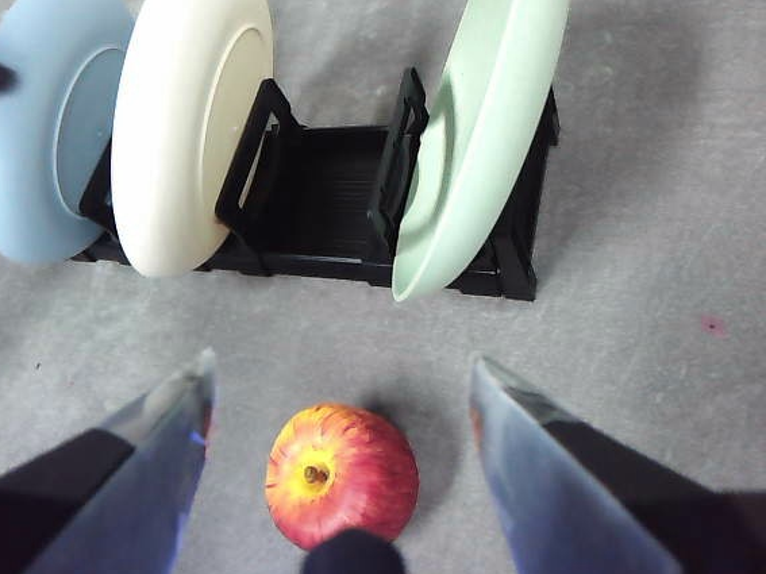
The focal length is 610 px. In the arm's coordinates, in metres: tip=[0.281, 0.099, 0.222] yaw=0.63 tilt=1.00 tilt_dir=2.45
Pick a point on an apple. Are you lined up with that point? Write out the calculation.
Apple: at (341, 465)
Going straight down, the gripper lands at: (492, 530)
Gap right in the image ≈ -0.055 m
Gap up in the image ≈ 0.019 m
Image right, in the arm's axes = (cos(yaw), sin(yaw)) = (cos(0.63), sin(0.63)) = (0.808, 0.589)
Image up, in the arm's axes = (-sin(yaw), cos(yaw)) = (-0.589, 0.808)
Move = gap right × image right + gap up × image up = -0.055 × (0.808, 0.589) + 0.019 × (-0.589, 0.808) = (-0.056, -0.017) m
Target = tip + move = (0.281, 0.099) + (-0.056, -0.017) = (0.225, 0.082) m
Length of the move = √((-0.056)² + (-0.017)²) = 0.059 m
Lined up (within 0.02 m)? 0.059 ≥ 0.02, so no
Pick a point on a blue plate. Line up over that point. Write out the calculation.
Blue plate: at (38, 135)
Going straight down, the gripper lands at: (492, 530)
Gap right in the image ≈ -0.215 m
Gap up in the image ≈ 0.200 m
Image right, in the arm's axes = (cos(yaw), sin(yaw)) = (cos(0.63), sin(0.63)) = (0.808, 0.589)
Image up, in the arm's axes = (-sin(yaw), cos(yaw)) = (-0.589, 0.808)
Move = gap right × image right + gap up × image up = -0.215 × (0.808, 0.589) + 0.200 × (-0.589, 0.808) = (-0.292, 0.035) m
Target = tip + move = (0.281, 0.099) + (-0.292, 0.035) = (-0.011, 0.134) m
Length of the move = √((-0.292)² + 0.035²) = 0.294 m
Lined up to begin with (within 0.02 m)? 0.294 ≥ 0.02, so no
